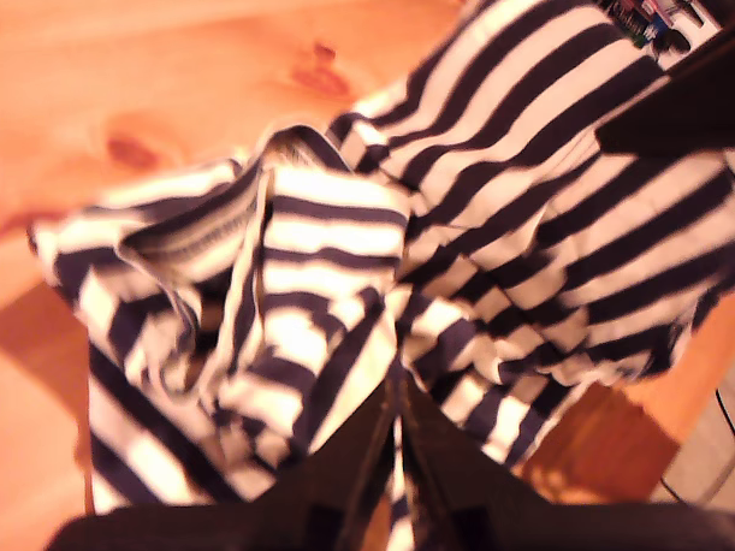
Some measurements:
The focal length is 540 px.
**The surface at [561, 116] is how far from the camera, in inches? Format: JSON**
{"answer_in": 8.0}

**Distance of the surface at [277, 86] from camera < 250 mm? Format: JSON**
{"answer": false}

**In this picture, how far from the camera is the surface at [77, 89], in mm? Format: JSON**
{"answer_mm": 270}

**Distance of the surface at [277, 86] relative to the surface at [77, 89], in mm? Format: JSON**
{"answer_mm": 106}

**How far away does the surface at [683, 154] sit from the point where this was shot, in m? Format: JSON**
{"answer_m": 0.182}

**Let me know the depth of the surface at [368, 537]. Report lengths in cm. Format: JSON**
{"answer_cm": 9.2}

